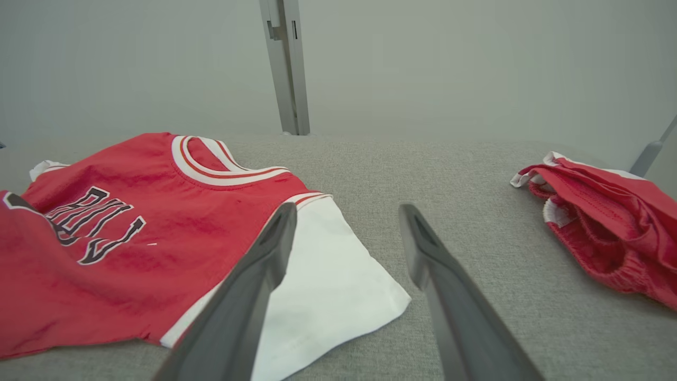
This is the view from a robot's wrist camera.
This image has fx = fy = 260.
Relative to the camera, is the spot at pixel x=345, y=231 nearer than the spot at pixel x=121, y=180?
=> Yes
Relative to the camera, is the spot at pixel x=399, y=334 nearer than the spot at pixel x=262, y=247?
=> No
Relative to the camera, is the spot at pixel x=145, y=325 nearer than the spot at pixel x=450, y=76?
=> Yes
